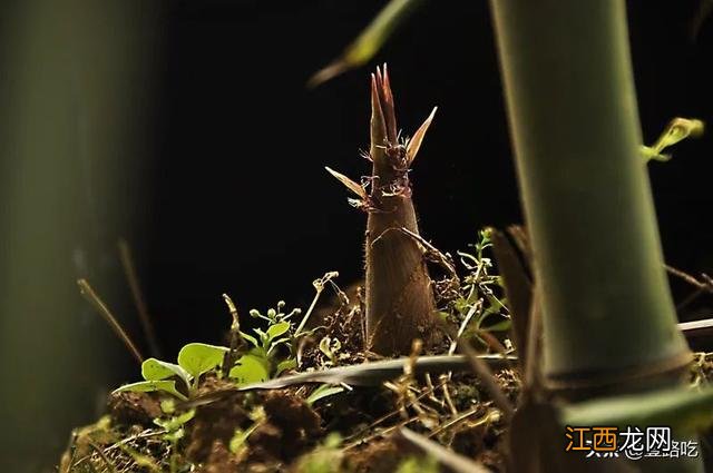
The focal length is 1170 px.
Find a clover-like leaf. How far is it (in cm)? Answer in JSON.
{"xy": [153, 387], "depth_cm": 58.7}
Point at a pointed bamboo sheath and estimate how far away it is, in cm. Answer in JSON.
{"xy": [389, 238], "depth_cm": 59.2}
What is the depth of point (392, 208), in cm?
59.7
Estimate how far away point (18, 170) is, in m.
0.770
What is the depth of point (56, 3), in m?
0.745
